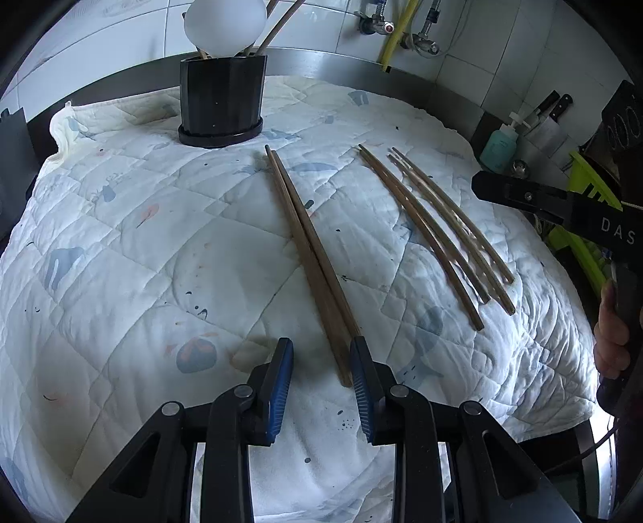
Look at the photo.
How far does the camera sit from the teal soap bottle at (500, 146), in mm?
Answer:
In camera coordinates, the teal soap bottle at (500, 146) has a depth of 389 millimetres.
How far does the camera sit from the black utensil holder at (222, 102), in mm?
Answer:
The depth of the black utensil holder at (222, 102) is 204 millimetres.
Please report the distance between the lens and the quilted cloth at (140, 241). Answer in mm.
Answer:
The z-distance from the camera to the quilted cloth at (140, 241) is 148 millimetres.
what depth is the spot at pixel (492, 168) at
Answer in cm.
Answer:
The distance from the camera to the spot at pixel (492, 168) is 43.6 centimetres.
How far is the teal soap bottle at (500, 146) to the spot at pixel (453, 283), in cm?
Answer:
Going straight from the teal soap bottle at (500, 146) to the spot at pixel (453, 283) covers 47.4 centimetres.
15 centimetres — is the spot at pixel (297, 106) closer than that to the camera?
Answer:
No.
